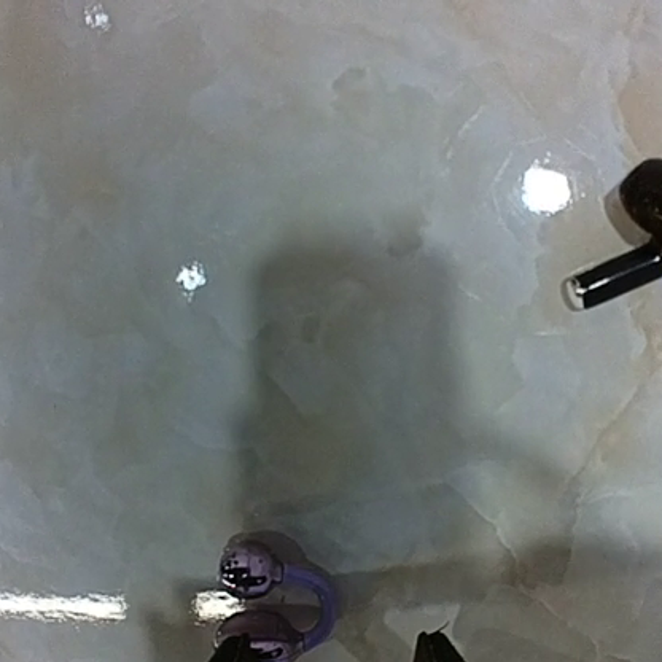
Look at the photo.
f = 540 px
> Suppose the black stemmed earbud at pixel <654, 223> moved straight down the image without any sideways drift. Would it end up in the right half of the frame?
yes
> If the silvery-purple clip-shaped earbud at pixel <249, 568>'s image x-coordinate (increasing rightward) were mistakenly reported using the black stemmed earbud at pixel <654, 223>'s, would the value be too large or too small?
too large
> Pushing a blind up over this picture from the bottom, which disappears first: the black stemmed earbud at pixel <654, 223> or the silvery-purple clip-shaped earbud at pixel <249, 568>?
the silvery-purple clip-shaped earbud
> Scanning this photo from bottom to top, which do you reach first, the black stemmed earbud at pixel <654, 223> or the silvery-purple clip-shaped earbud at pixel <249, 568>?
the silvery-purple clip-shaped earbud
